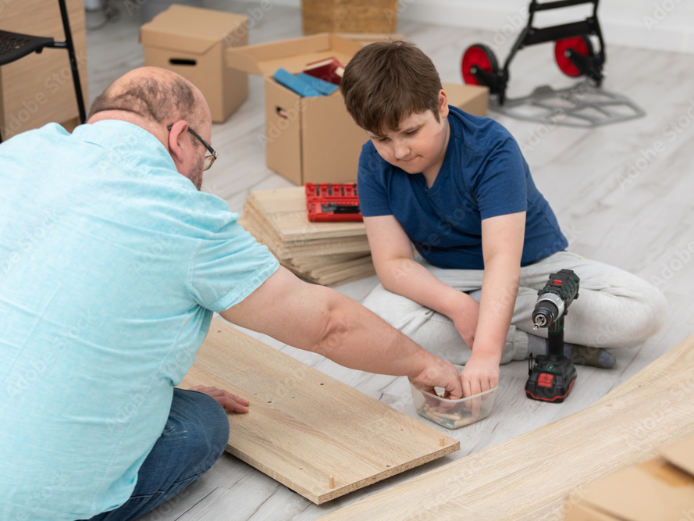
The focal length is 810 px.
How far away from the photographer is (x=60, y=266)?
3.40 ft

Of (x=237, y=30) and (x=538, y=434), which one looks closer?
(x=538, y=434)

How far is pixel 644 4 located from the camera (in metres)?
4.26

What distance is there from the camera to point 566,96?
3596mm

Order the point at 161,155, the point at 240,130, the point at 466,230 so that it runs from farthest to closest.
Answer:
the point at 240,130
the point at 466,230
the point at 161,155

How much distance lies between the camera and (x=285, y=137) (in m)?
2.78

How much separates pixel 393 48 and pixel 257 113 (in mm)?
1962

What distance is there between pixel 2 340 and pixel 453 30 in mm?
4035

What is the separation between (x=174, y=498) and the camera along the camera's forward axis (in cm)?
145

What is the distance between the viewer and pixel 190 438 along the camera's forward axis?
137 centimetres

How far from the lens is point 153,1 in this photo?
452 cm

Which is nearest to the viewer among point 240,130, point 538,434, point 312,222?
point 538,434

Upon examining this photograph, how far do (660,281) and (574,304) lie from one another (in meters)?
0.57

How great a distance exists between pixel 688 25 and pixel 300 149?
256 cm

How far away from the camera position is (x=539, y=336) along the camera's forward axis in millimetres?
1839

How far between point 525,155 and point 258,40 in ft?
6.49

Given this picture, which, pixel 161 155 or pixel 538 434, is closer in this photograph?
pixel 161 155

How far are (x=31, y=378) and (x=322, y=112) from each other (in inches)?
67.8

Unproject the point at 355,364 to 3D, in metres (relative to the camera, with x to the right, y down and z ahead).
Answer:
(0.01, 0.17, 1.37)

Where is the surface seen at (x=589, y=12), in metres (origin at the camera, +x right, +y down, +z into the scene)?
(1.29, -1.33, 4.34)

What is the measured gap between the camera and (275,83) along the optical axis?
2764 millimetres

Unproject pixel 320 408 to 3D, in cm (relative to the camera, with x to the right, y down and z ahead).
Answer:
(-5, 29, 162)

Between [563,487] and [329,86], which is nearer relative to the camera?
[563,487]
